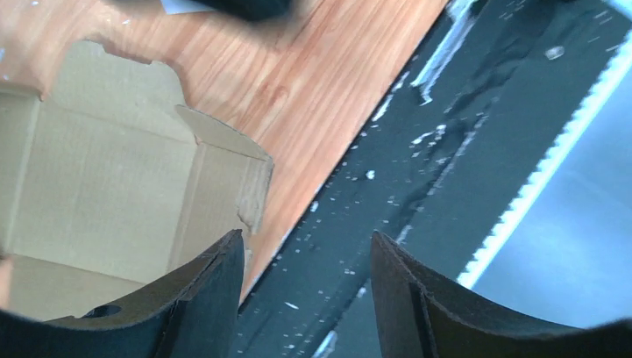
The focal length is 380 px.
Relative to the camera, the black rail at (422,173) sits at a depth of 26.2 cm.
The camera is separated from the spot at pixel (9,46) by 23.1 cm.
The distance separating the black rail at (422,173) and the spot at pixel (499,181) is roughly 5.5 cm.
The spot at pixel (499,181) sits 26.6 cm from the camera.
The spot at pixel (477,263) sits 27.0 cm from the camera.
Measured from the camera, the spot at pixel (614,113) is 27.1 cm away.
